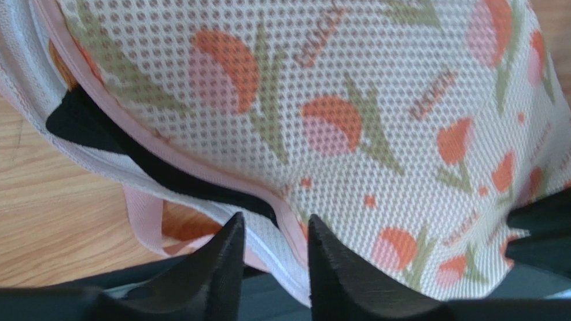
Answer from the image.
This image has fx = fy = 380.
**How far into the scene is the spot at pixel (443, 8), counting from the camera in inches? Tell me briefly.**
6.1 in.

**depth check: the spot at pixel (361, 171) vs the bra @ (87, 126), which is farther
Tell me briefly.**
That's the spot at pixel (361, 171).

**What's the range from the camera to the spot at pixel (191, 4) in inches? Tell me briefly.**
Looks like 4.9 in.

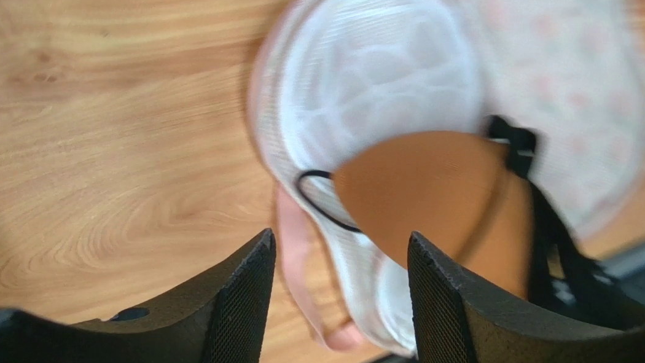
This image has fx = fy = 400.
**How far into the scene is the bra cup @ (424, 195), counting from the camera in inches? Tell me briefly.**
10.3 in.

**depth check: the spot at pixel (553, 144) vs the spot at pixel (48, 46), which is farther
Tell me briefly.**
That's the spot at pixel (553, 144).

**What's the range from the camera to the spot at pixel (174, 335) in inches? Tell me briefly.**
Looks like 2.4 in.

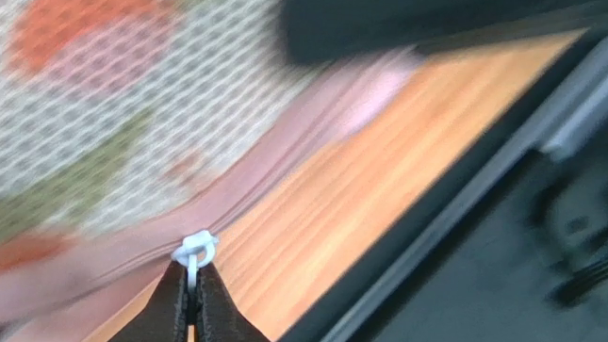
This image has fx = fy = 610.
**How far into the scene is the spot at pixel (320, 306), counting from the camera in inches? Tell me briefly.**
8.4 in.

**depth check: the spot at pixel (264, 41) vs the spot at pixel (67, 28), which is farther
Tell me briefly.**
That's the spot at pixel (264, 41).

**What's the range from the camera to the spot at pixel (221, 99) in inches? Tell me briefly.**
Looks like 6.9 in.

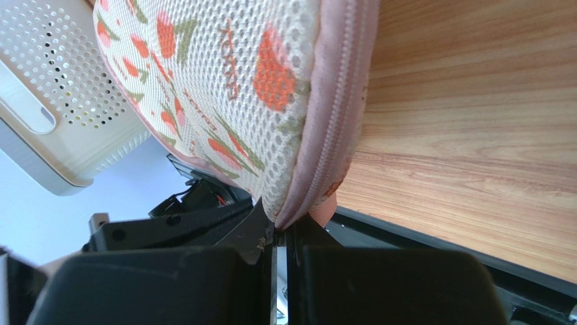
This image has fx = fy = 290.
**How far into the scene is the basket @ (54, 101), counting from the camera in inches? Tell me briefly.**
14.7 in.

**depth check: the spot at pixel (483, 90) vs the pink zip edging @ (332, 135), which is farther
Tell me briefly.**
That's the spot at pixel (483, 90).

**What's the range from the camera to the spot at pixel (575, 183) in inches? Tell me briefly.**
Looks like 4.2 in.

